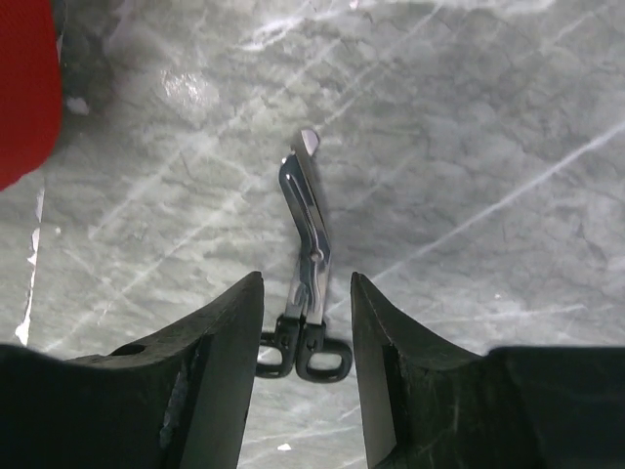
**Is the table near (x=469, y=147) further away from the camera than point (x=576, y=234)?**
no

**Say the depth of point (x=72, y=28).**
12.7 cm

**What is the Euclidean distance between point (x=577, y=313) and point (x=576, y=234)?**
5.2 cm

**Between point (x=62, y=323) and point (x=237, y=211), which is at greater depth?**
point (x=62, y=323)

